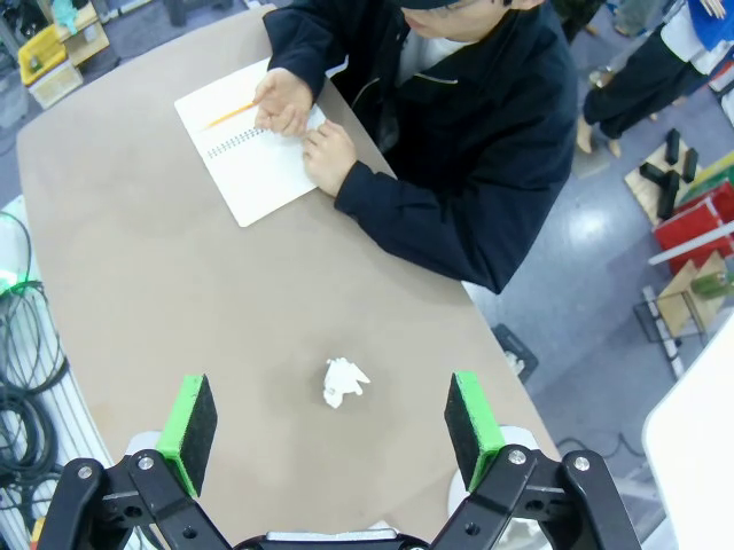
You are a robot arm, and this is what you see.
Relative to the camera, the spot at pixel (36, 463) sits at a depth of 0.576 metres.
The distance between the lens and the spot at pixel (257, 378) is 0.556 metres.
Measured from the camera, the spot at pixel (525, 124) is 0.493 metres away.
Of the spot at pixel (112, 45) and the spot at pixel (348, 291), the more remote from the camera is the spot at pixel (112, 45).
From the camera's viewpoint, the closer of the spot at pixel (699, 160) and the spot at pixel (517, 69) is the spot at pixel (517, 69).
The straight-line distance between the spot at pixel (348, 291) and the spot at pixel (525, 124) is 0.339 metres.
